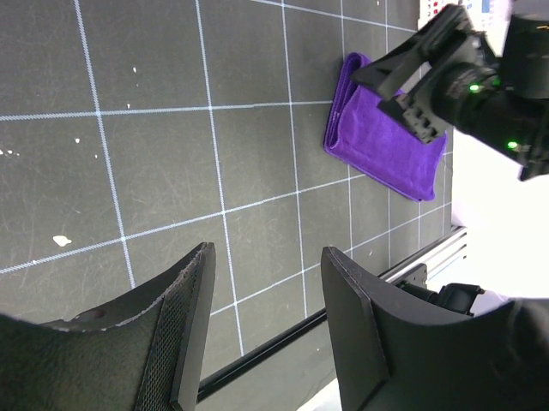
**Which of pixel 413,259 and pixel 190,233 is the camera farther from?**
Of pixel 413,259 and pixel 190,233, the one with the larger depth is pixel 413,259.

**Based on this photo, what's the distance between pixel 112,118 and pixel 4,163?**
The vector from pixel 112,118 to pixel 4,163 has a length of 8.3 cm.

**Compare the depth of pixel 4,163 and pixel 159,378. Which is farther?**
Between pixel 4,163 and pixel 159,378, the one lying at greater depth is pixel 4,163.

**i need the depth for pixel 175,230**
The range from the camera to pixel 175,230 is 32.9 cm.

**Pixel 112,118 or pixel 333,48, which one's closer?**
Between pixel 333,48 and pixel 112,118, the one that comes first in depth is pixel 112,118.

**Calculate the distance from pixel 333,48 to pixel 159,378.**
In the real scene, pixel 333,48 and pixel 159,378 are separated by 44.9 cm, point to point.

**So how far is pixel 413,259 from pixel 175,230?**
The real-world distance between pixel 413,259 and pixel 175,230 is approximately 48.6 cm.

